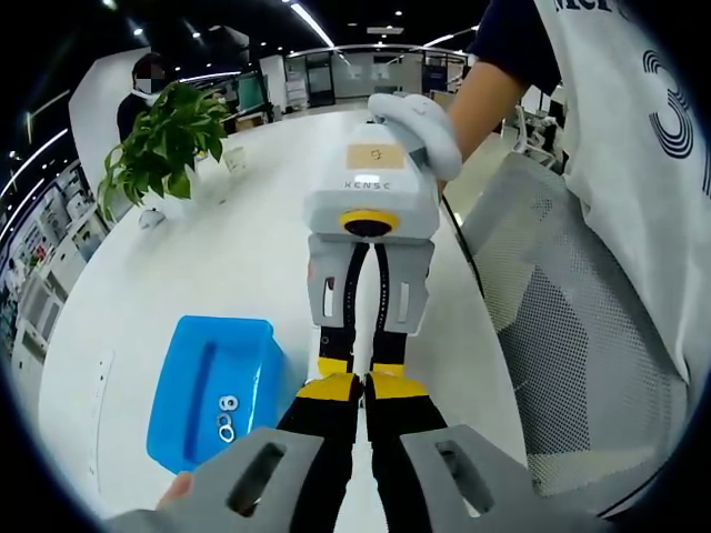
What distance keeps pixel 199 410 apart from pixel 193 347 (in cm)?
7.4

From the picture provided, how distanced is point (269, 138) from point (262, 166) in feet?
1.47

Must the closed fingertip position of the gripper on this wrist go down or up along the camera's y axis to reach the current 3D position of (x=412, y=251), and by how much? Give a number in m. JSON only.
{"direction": "up", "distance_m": 0.069}

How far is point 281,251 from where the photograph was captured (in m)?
0.35

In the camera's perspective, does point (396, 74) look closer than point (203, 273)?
No

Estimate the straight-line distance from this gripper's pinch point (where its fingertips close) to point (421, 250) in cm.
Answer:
8.8

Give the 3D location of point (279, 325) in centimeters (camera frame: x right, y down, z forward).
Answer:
(-9.3, 6.8, 25.5)

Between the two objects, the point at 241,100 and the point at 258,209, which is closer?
the point at 258,209

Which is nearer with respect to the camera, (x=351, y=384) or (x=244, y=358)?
(x=351, y=384)

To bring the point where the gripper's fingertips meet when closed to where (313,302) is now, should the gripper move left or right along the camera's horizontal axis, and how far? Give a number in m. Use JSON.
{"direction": "left", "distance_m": 0.035}

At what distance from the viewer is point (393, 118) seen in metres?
0.10

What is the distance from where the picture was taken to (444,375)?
0.20 meters

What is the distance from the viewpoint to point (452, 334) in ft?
0.77

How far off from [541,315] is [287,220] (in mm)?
427

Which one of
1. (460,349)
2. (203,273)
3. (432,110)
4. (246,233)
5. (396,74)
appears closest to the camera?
(432,110)

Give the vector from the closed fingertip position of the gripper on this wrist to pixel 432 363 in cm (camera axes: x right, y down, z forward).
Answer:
(6.9, 3.8, 9.7)

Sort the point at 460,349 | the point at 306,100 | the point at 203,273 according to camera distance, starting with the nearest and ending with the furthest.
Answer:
the point at 460,349 → the point at 203,273 → the point at 306,100

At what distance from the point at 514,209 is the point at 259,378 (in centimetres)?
35.4

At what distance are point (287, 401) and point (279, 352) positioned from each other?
0.05 m

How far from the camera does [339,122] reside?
40.36 inches

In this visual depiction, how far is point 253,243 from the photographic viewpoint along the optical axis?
0.36 meters

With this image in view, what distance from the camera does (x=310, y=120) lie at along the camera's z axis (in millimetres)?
1173

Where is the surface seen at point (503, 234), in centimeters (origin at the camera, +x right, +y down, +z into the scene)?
(20.5, -4.6, 28.8)

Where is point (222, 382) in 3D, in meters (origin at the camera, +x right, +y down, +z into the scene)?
(-0.149, 0.125, 0.200)

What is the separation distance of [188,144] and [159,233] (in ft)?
0.80

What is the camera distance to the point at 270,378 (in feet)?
0.61

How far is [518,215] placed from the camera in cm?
26.1
